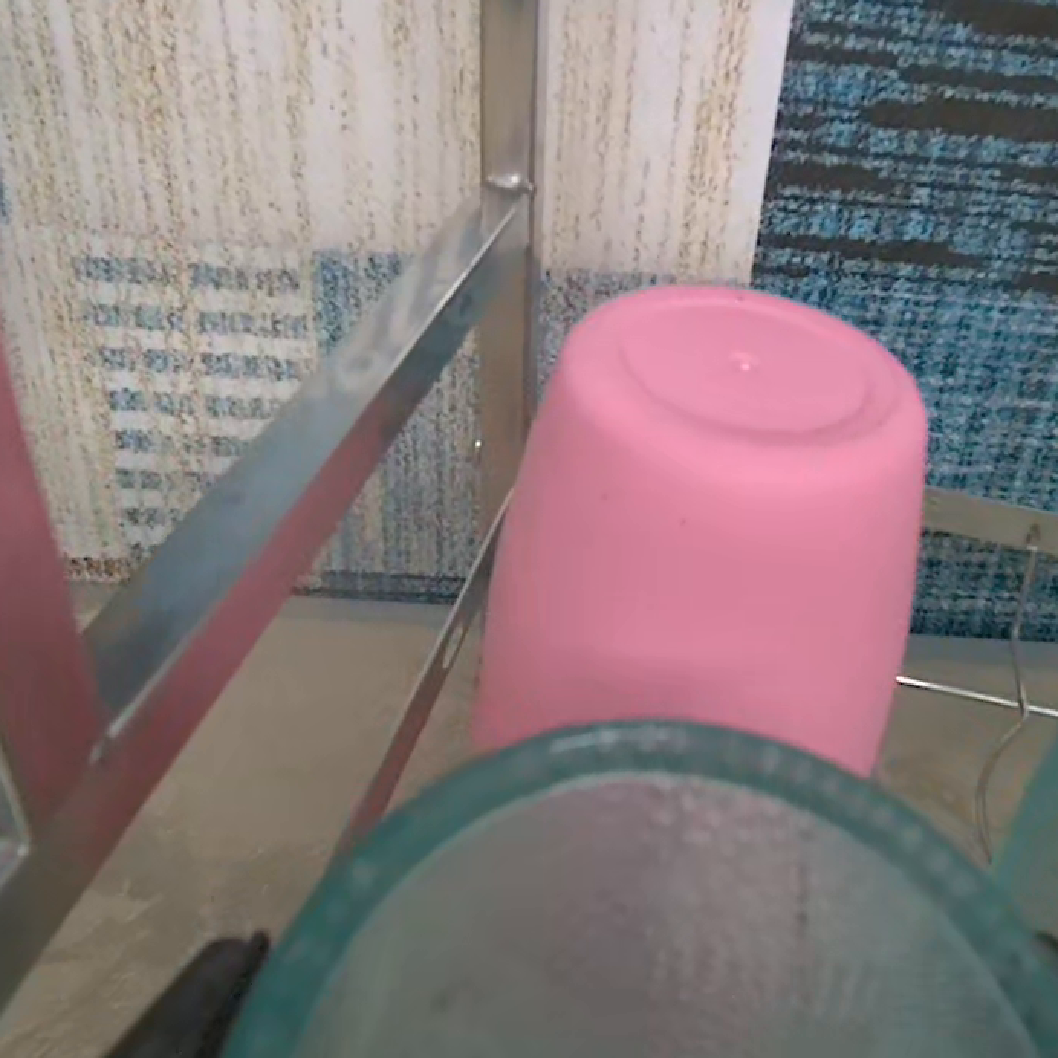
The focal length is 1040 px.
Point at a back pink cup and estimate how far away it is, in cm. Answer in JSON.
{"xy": [702, 503], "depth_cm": 14.3}
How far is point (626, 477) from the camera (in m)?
0.15
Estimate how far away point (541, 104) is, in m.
0.22
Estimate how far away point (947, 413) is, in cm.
33.3
